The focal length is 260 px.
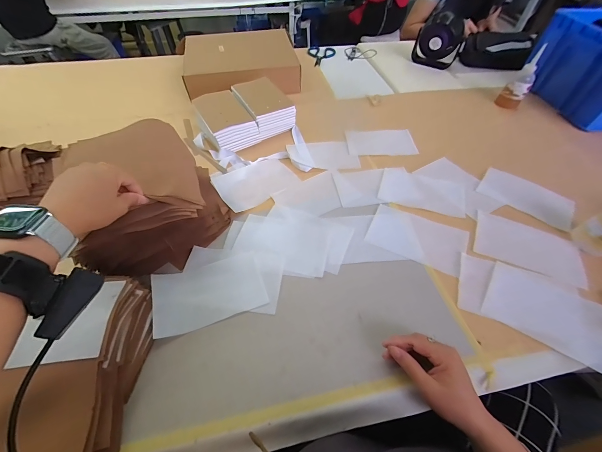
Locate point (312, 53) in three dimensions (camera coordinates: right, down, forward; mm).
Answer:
(43, -684, 1047)

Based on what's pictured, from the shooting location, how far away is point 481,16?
1.117 m

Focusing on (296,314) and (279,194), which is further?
(279,194)

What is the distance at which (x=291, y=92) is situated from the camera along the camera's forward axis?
33.98 inches

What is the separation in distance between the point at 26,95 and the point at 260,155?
2.815ft

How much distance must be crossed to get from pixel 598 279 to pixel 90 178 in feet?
2.709

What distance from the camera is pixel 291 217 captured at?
0.557 metres

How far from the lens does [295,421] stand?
0.343m

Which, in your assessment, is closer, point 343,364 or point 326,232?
point 343,364

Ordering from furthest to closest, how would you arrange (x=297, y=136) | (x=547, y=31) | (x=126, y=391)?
(x=547, y=31) > (x=297, y=136) > (x=126, y=391)

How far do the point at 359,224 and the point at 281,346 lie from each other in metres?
0.277

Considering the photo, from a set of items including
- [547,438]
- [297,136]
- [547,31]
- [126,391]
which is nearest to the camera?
[126,391]

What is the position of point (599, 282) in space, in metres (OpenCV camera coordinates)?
(0.551, 0.105, 0.489)

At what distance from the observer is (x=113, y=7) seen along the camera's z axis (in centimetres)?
169.5

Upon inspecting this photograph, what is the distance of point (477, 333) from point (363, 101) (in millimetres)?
691

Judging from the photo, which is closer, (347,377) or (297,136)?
(347,377)

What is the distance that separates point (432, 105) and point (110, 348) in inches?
35.06

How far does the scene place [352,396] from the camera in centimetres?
35.6

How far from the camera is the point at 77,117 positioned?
0.815m

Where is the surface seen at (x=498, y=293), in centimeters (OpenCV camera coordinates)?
(33.7, 11.5, 45.2)

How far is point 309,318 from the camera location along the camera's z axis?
0.424 metres

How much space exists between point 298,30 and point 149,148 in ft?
7.071

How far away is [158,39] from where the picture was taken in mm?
2152
